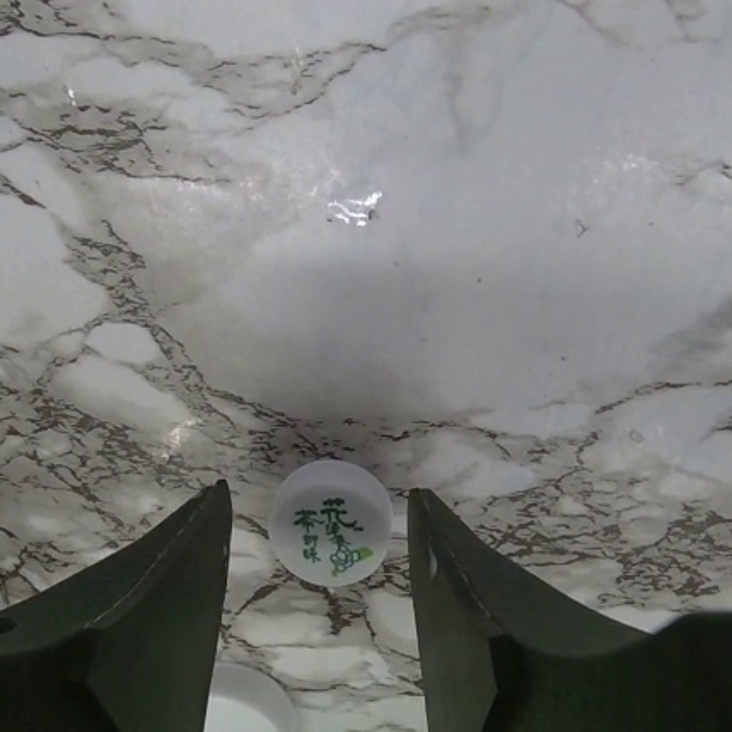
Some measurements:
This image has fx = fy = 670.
### Which half of the photo could be discarded by mistake without losing the marble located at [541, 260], left or right?
left

### Would a leftward swipe starting at the marble, as seen by the camera, head toward the white cap located at [330, 528]?
yes

### Reading the photo row by row from the top, which of the white cap located at [330, 528] or the marble would you reach first?
the marble

